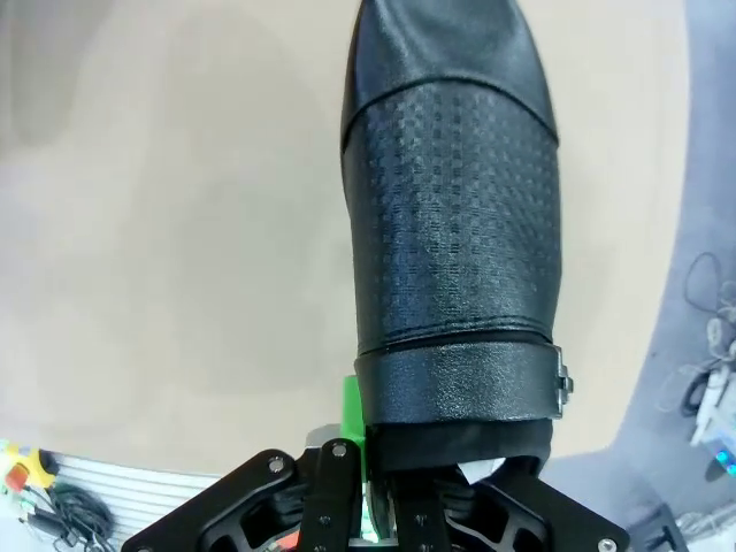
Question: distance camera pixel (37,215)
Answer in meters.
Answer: 0.257

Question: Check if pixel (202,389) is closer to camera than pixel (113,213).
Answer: no

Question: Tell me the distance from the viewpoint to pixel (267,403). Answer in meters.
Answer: 0.329

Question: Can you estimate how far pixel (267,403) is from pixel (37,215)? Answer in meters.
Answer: 0.249

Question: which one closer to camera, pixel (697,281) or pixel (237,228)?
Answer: pixel (237,228)

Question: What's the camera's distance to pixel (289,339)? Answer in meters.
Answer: 0.307

